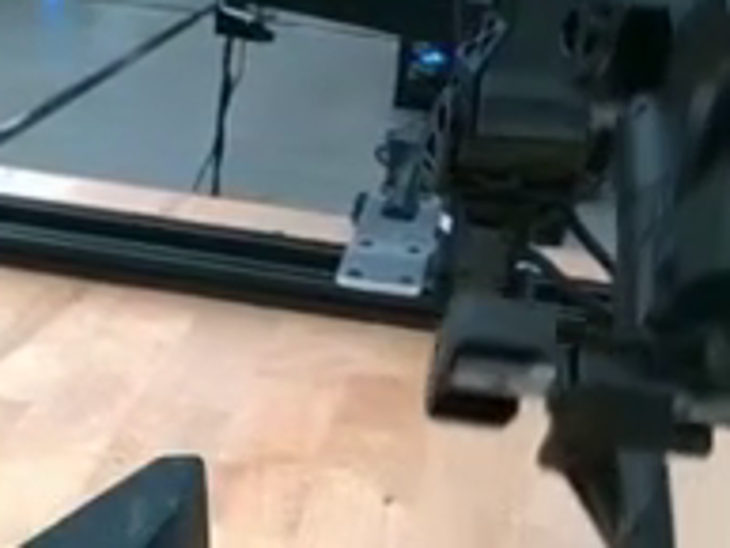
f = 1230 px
[request] Range to point (149, 160), in metres? Tell me briefly.
[reply] Maybe 3.54 m.
[request] closer to camera: point (391, 209) or point (281, 122)? Answer in a sentence.
[reply] Point (391, 209) is closest.
[request] Is point (58, 160) nearer the camera than point (111, 43) is? Answer yes or no.
[reply] Yes
[request] Judge whether point (467, 96) lies more than 1.1 m away from the camera. Answer yes or no.
[reply] No
[request] Find out if point (32, 398) is farther than 1 m from the camera
Answer yes or no.
[reply] No
[request] Point (391, 209) is how far from point (111, 43), in metres? Tell me briefly.
[reply] approx 4.18 m
[request] Estimate the distance that separates point (467, 96) and point (281, 122). (in metres) Tell me briefly.
[reply] Roughly 3.36 m.
